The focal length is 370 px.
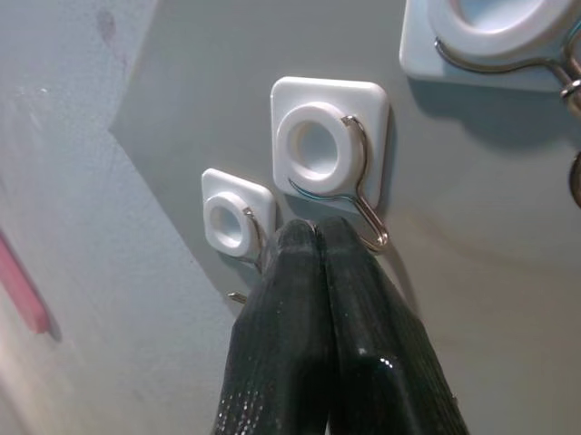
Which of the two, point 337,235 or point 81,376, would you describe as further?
point 81,376

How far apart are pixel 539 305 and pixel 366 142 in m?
0.064

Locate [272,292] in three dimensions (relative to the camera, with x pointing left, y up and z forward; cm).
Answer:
(0.3, -1.4, 6.7)

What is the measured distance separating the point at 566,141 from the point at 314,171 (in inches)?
2.64

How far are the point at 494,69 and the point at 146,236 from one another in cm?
21.0

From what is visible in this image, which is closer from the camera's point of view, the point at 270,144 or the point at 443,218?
the point at 443,218

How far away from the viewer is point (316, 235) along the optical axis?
0.309 feet

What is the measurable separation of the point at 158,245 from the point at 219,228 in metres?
0.075

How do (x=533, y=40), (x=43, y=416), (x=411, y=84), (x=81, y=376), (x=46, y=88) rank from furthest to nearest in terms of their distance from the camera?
(x=43, y=416)
(x=81, y=376)
(x=46, y=88)
(x=411, y=84)
(x=533, y=40)

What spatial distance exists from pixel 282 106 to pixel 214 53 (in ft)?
0.134

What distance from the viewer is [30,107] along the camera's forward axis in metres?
0.287

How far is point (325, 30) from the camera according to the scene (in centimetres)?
10.8

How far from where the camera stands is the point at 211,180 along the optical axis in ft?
0.537

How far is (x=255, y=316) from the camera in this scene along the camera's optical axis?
0.210ft

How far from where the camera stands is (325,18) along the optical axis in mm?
106

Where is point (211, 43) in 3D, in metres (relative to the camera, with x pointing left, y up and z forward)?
(0.028, 0.064, 0.141)

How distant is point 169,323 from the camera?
0.840 ft

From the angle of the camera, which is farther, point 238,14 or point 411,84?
point 238,14

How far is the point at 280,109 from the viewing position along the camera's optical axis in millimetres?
123

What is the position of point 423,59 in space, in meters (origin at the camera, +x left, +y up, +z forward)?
(-0.033, 0.038, 0.091)

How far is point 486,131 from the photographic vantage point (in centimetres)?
9.1

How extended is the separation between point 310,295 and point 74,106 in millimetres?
239

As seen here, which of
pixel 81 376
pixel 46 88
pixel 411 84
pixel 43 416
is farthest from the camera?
pixel 43 416
